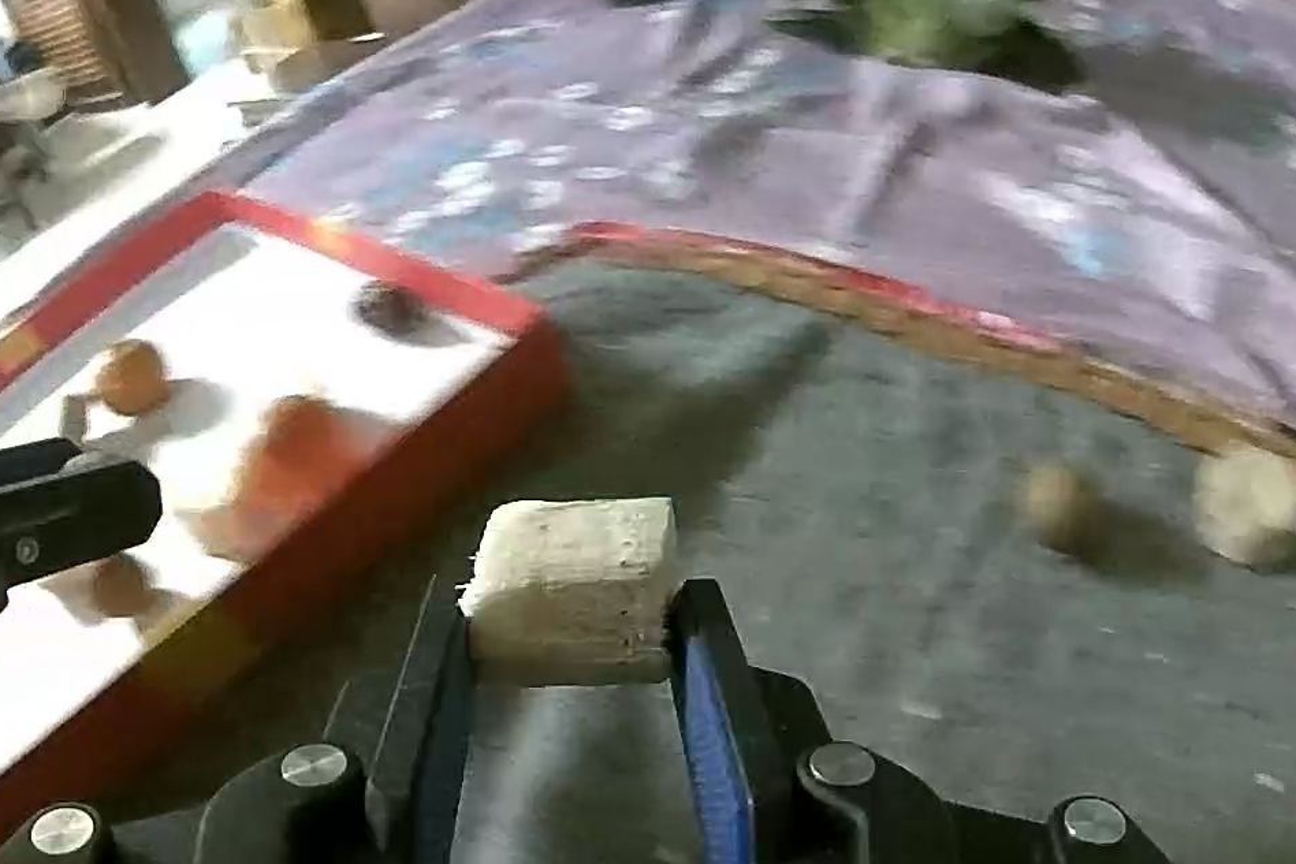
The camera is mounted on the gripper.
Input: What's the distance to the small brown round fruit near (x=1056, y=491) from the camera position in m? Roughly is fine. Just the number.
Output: 0.17
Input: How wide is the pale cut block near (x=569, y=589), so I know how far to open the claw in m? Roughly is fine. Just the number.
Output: 0.03
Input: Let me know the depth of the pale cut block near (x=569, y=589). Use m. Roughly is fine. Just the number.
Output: 0.11
